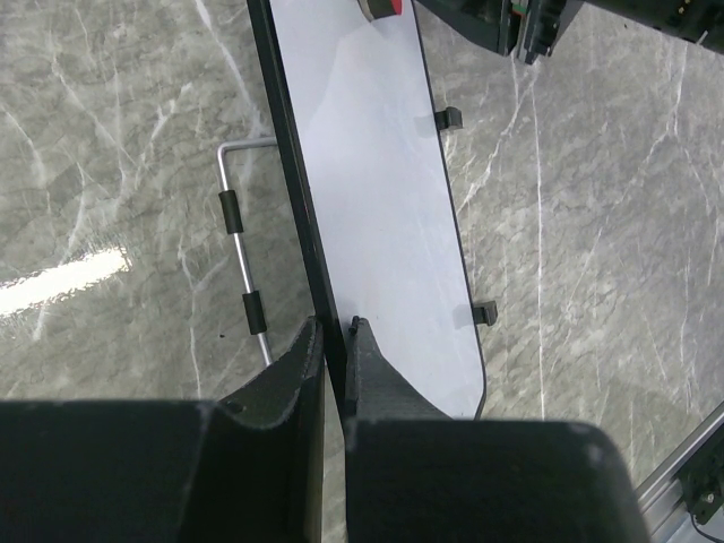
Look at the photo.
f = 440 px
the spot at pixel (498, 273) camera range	0.37 m
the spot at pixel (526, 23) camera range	0.19 m
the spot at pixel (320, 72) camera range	0.16 m
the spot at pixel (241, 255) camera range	0.28 m
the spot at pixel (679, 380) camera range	0.48 m
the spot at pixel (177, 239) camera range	0.26 m
